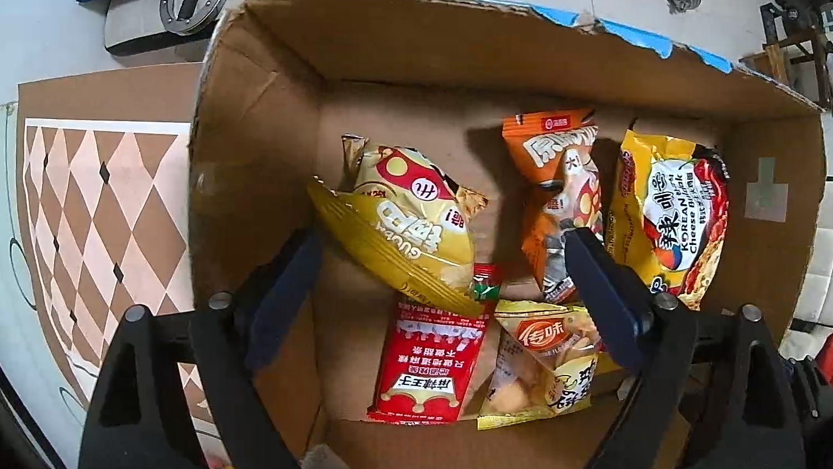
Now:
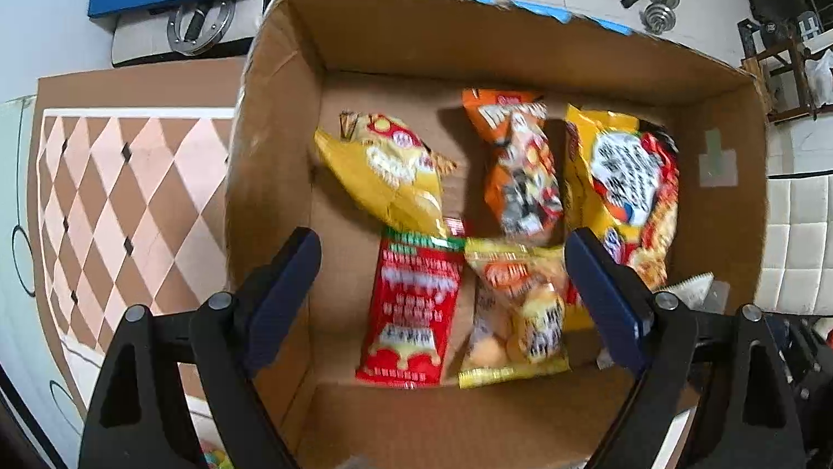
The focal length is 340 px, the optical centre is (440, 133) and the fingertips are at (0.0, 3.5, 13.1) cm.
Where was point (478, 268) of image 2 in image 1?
[509, 327]
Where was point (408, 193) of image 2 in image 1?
[432, 264]
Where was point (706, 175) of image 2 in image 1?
[753, 204]
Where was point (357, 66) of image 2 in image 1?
[362, 76]
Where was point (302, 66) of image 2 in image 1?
[286, 86]
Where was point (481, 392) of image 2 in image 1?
[499, 432]
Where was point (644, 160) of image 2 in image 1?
[697, 192]
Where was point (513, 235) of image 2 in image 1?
[553, 293]
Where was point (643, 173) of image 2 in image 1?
[695, 210]
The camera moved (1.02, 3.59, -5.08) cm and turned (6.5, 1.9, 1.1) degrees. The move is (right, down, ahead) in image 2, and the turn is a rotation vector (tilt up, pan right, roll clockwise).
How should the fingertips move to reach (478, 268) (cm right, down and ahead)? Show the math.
In image 1: (509, 327)
Lens distortion: too large to triangulate
Depth ≈ 19.6 cm
Right of the camera ≈ 2.3 cm
Down from the camera ≈ 8.3 cm
From the fingertips = (right, down, depth) - fingertips = (2.3, 8.3, 19.6) - (0.0, 3.5, 13.1) = (2.3, 4.8, 6.5) cm
Between the fingers? no
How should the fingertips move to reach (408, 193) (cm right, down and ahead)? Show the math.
In image 1: (432, 264)
Lens distortion: small
Corrected for the turn = (432, 264) rotated by (-6.5, -1.9, -1.1) degrees = (423, 311)
Disparity in y = 311 - 193 = 118 px
Pixels from centre = 311 - 133 = 178 px
Depth = (focal length × move down - pixels from centre × move ahead) / disparity = (340 × 3.59 - 178 × (-5.08)) / 118 = (1220.6 - (-904.24)) / 118 = 2124.84 / 118 = 18.0 cm
Right of the camera = (x - centre x) × depth / focal length = (408 - 440) × 18.0 / 340 = -1.7 cm
Down from the camera = (y - centre y) × depth / focal length = (193 - 133) × 18.0 / 340 = 3.2 cm
From the fingertips = (right, down, depth) - fingertips = (-1.7, 3.2, 18.0) - (0.0, 3.5, 13.1) = (-1.7, -0.3, 4.9) cm
Between the fingers? no
